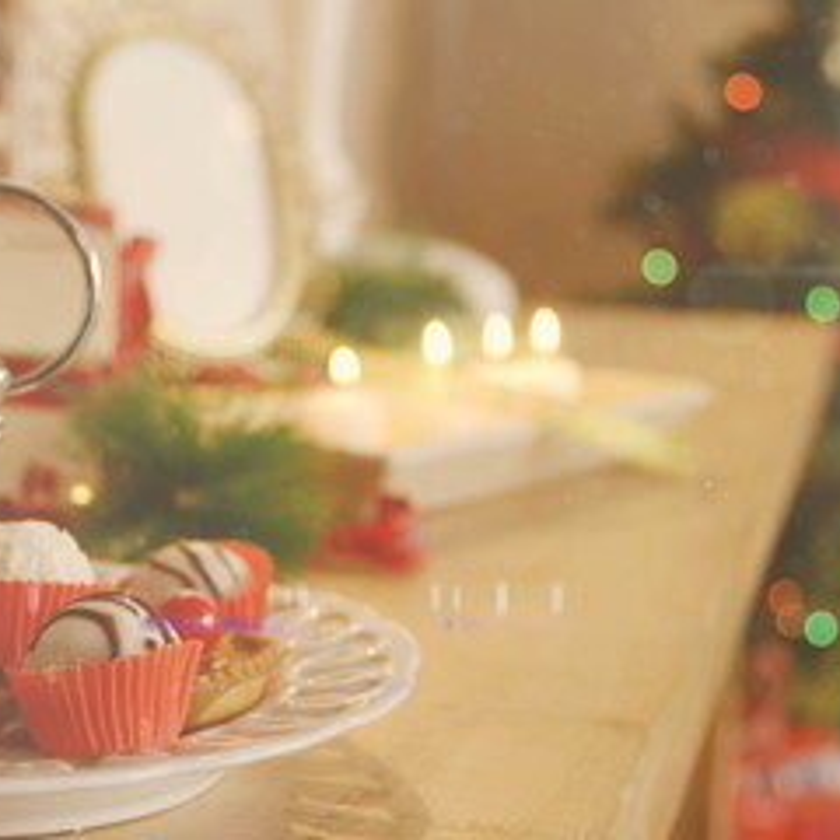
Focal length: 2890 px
[request] I'd like the real length of the red cupcake liner at x=110, y=701, please.
[reply] 3.8 centimeters
[request] What is the true length of the white frosted dessert at x=99, y=631, not its size in pixels?
[reply] 3.1 centimeters
[request] Checking: how far is the green garland at x=197, y=477 from the red cupcake liner at x=110, y=701?
[reply] 24.4 centimeters
